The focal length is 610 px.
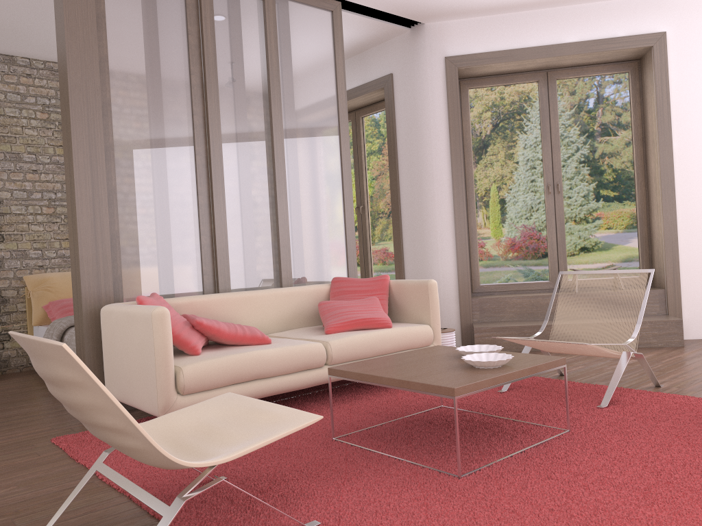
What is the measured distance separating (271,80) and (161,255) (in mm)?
1668

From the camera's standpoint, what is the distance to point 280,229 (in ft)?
16.0

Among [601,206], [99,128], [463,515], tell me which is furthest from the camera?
[601,206]

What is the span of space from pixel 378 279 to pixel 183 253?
1.50 metres

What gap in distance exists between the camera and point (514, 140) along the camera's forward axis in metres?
6.28

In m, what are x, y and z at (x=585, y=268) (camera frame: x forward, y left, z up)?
(6.19, -2.38, -0.06)

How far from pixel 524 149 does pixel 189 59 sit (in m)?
3.48

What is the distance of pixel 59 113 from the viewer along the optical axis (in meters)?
6.51

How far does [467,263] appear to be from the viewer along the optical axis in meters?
5.99

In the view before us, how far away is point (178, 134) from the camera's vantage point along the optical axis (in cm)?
447

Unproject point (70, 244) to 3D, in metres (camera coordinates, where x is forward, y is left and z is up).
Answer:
(4.00, 1.84, 0.12)

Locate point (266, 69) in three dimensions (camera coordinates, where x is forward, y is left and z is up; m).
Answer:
(4.92, 0.69, 1.57)

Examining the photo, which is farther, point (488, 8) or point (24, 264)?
point (24, 264)

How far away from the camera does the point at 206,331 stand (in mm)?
3670

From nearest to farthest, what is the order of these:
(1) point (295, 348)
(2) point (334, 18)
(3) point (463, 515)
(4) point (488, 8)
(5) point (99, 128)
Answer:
(3) point (463, 515)
(1) point (295, 348)
(5) point (99, 128)
(2) point (334, 18)
(4) point (488, 8)

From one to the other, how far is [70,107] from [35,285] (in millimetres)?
2925

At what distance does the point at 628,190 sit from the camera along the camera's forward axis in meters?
6.10

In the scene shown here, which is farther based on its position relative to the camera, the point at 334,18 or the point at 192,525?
the point at 334,18

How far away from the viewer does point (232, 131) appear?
470 centimetres

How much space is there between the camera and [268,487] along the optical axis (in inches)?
98.9

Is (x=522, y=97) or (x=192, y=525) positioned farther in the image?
(x=522, y=97)

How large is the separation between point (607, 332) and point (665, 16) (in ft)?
11.3

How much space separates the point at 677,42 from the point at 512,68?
1.49 m
